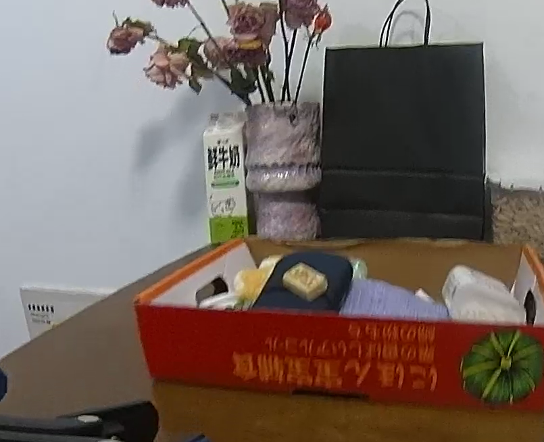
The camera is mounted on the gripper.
Is the spot at 18,28 farther from the camera than the spot at 420,19, or is it the other way around?

the spot at 18,28

Verify: the spot at 397,277 has smaller depth from the camera than the spot at 344,48.

yep

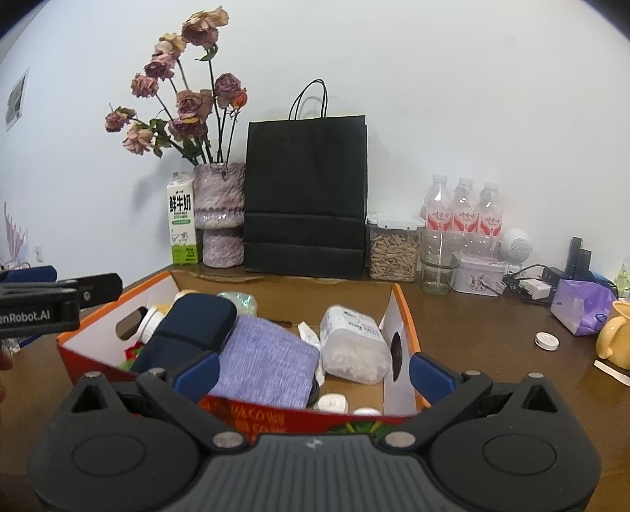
Is the spot at 282,225 farther from the camera than the spot at 101,202, or is it the other way around?

the spot at 101,202

Verify: the spot at 186,164 has smaller depth from the camera than the spot at 265,99.

nope

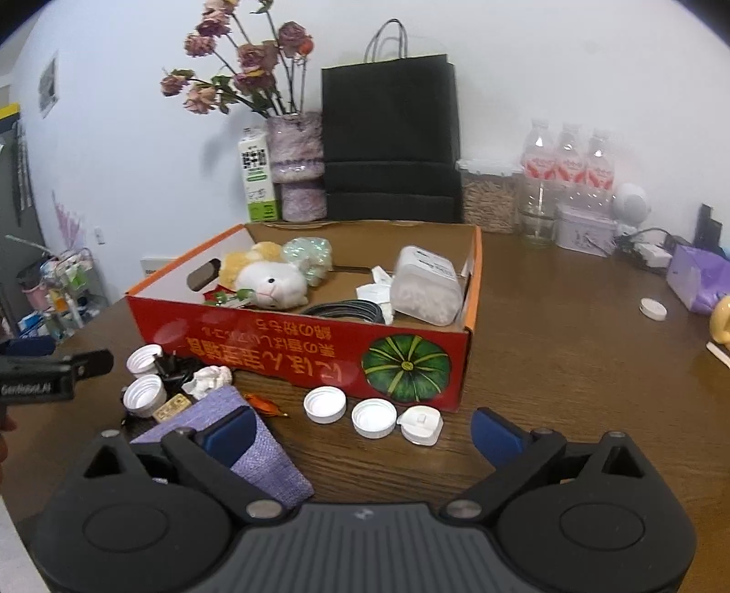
Is the spot at 440,252 farther from the camera than the spot at 157,111, or is it the other way around?

the spot at 157,111

Verify: the spot at 638,302 has smaller depth from the camera than the spot at 349,508.

nope

